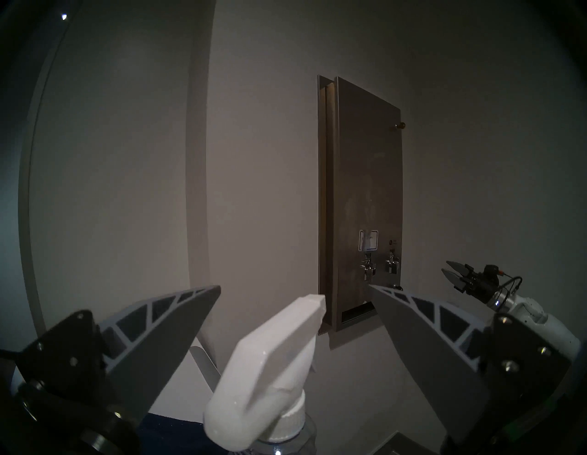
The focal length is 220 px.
Which is further off, point (373, 252) or point (398, 33)?
Answer:
Point (398, 33).
Compute the depth of point (378, 252) in camera coordinates.
Answer:
Roughly 656 millimetres.
How far is point (408, 121) from where the picture was taken?
Answer:
Roughly 838 millimetres.
Let me know the depth of point (488, 131).
Answer:
Roughly 688 millimetres.
How far is point (488, 131) located from point (373, 252)?
Answer:
Roughly 648 millimetres.
